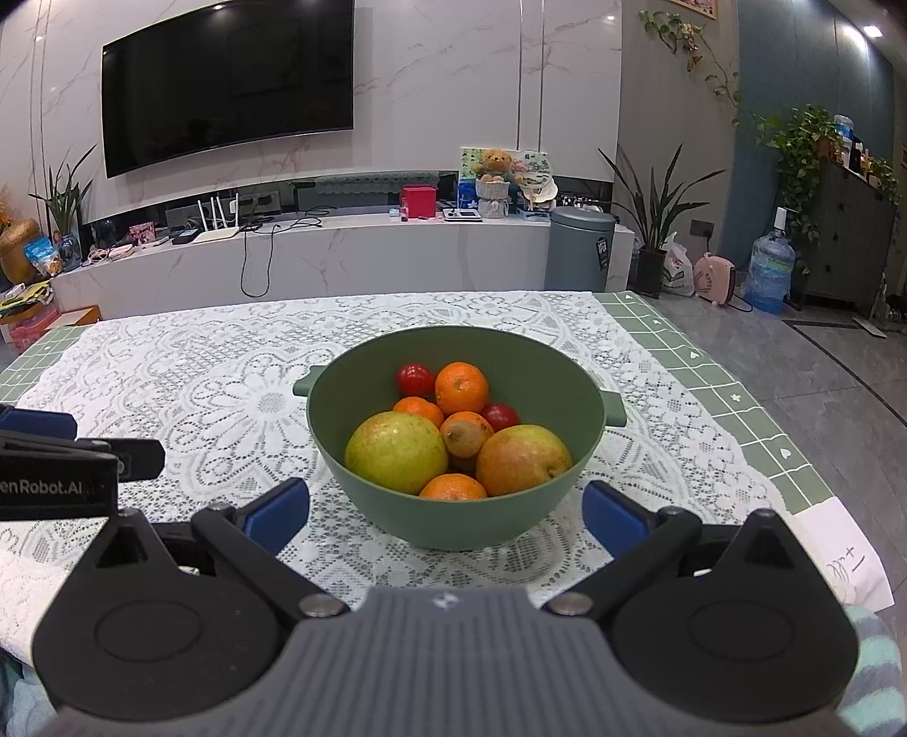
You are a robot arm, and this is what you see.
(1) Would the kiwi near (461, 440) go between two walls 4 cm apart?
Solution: Yes
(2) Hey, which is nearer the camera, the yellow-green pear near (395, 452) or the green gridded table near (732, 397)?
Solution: The yellow-green pear
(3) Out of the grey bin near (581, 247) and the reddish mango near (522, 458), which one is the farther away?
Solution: The grey bin
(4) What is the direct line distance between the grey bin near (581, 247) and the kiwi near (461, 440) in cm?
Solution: 133.8 cm
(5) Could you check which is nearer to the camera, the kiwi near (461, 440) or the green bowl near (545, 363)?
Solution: The kiwi
